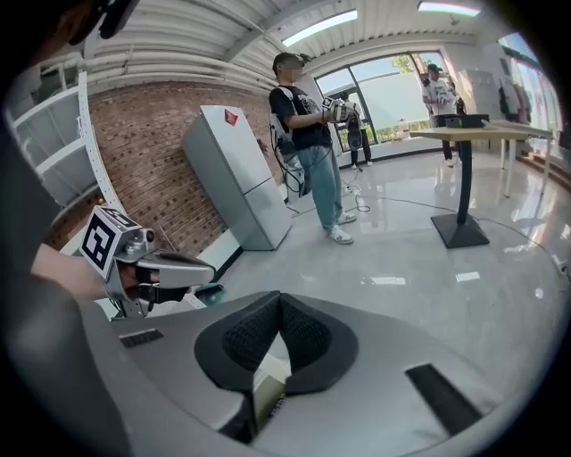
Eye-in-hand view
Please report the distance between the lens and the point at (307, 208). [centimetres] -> The depth is 202.6 centimetres.
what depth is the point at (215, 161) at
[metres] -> That's 1.008 metres.
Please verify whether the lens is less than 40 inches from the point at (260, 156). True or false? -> false
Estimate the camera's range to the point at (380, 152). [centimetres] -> Roughly 249.2 centimetres from the viewpoint.
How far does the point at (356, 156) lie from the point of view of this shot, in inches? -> The depth is 103.0 inches.
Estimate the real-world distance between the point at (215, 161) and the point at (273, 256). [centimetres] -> About 105.5 centimetres.
